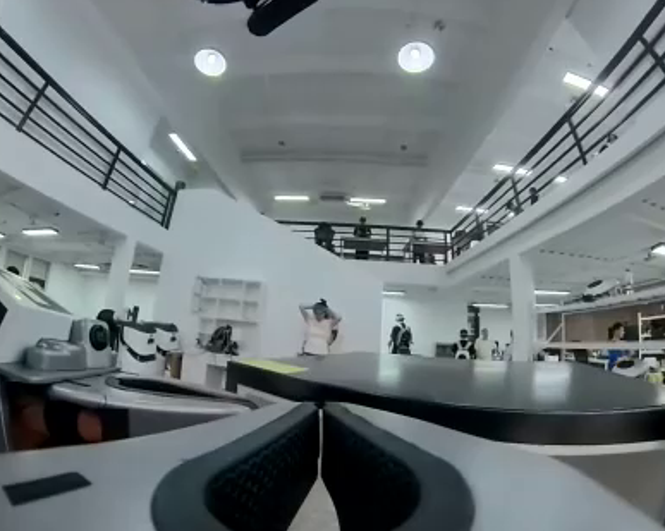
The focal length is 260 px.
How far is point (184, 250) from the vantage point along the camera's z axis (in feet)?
12.814

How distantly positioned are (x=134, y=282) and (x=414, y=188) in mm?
6555

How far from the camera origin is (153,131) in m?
3.917

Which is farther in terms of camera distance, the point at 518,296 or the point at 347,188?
the point at 347,188

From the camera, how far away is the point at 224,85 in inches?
145.67

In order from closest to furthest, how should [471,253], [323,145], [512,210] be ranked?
1. [512,210]
2. [471,253]
3. [323,145]

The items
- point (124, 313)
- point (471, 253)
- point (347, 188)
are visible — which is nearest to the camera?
point (124, 313)

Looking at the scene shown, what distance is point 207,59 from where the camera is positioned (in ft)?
9.952

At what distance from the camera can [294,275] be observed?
12.373 ft

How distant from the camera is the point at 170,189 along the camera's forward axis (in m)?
4.380

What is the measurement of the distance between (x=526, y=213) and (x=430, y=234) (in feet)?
9.526

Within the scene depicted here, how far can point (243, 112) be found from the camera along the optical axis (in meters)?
4.340

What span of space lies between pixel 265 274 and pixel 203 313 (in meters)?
1.092

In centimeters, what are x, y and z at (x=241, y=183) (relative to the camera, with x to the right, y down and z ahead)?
(-225.0, -207.6, 612.6)

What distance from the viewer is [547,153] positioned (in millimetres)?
2556

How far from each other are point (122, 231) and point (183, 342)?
1956 mm

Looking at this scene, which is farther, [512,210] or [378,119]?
[378,119]

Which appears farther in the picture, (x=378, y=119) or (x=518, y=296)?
(x=378, y=119)

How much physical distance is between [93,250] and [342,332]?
4481 millimetres

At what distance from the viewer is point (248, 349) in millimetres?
3370

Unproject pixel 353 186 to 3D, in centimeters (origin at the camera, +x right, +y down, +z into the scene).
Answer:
(53.1, -201.7, 650.3)

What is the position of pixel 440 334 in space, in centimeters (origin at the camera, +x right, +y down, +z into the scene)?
(227.1, 141.8, 512.5)

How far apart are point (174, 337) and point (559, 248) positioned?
17.302 feet
